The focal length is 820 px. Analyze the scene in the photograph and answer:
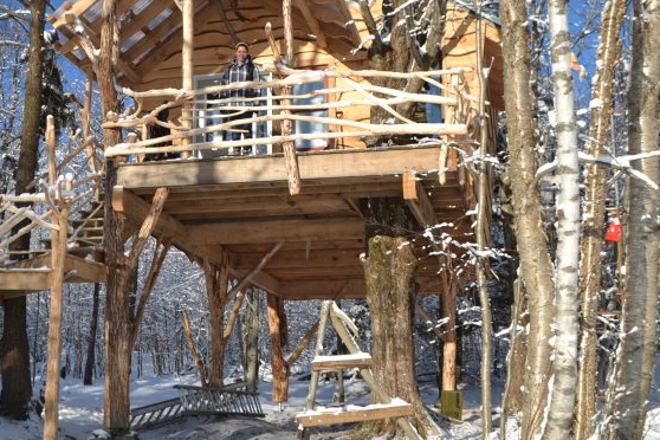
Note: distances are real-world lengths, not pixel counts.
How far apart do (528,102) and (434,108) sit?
395 inches

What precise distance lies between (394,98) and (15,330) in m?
7.83

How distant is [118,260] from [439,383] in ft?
51.3

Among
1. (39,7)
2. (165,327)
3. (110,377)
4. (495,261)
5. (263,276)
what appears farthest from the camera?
(165,327)

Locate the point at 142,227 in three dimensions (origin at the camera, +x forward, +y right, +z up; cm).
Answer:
(1184, -273, -12)

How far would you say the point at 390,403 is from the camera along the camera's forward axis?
8.82 m

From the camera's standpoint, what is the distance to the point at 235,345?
4831cm

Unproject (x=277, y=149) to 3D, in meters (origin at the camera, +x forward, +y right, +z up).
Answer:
(15.42, -0.99, 1.32)

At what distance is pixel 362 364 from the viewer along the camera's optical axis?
8.58m

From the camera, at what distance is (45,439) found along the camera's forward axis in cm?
1100

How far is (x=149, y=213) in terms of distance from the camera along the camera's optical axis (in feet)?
39.5

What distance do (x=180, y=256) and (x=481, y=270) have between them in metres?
32.1

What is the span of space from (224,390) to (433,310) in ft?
60.6

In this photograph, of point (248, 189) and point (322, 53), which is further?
point (322, 53)

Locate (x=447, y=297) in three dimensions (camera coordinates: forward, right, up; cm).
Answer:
(1698, 229, -151)

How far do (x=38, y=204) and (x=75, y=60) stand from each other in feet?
8.94

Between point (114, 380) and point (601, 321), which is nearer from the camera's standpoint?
point (601, 321)

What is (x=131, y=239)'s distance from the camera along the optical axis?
46.9ft

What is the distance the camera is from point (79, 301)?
42.8m

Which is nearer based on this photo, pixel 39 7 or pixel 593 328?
pixel 593 328

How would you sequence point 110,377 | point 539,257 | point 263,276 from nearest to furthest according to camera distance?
1. point 539,257
2. point 110,377
3. point 263,276

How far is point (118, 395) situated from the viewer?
1192cm

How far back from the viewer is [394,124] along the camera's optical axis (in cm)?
1061
